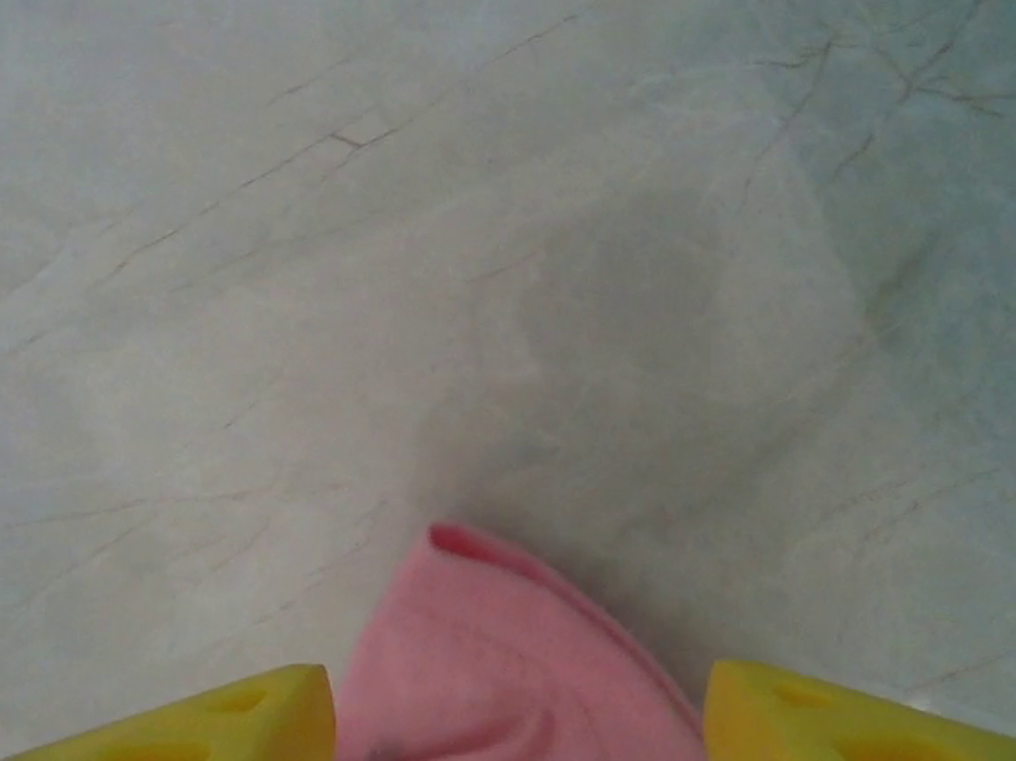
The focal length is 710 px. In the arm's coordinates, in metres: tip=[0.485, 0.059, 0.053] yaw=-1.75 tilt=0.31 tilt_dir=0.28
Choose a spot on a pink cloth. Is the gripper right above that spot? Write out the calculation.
Pink cloth: pixel (496, 629)
Where the gripper would land: (541, 597)
Error right in the image ≈ -0.008 m
Error up in the image ≈ -0.008 m
Image right, in the arm's axes = (cos(yaw), sin(yaw)) = (cos(-1.75), sin(-1.75)) = (-0.178, -0.984)
Image up, in the arm's axes = (-sin(yaw), cos(yaw)) = (0.984, -0.178)
Move = error right × image right + error up × image up = -0.008 × (-0.178, -0.984) + (-0.008) × (0.984, -0.178) = (-0.006, 0.009) m
Target = tip + move = (0.485, 0.059) + (-0.006, 0.009) = (0.479, 0.068) m
Distance to move = √((-0.006)² + 0.009²) = 0.011 m
Lined up (within 0.02 m)? 0.011 < 0.02, so yes
